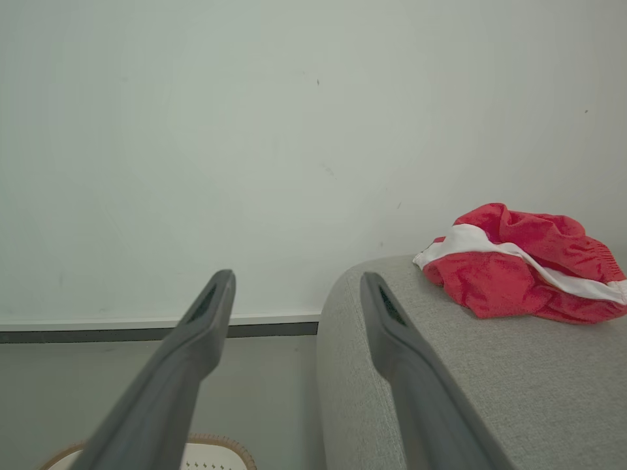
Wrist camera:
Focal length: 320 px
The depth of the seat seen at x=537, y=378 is 0.253 m.
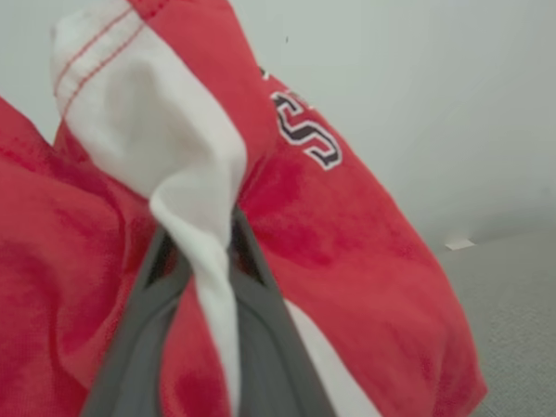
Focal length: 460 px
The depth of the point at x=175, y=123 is 0.089 m.
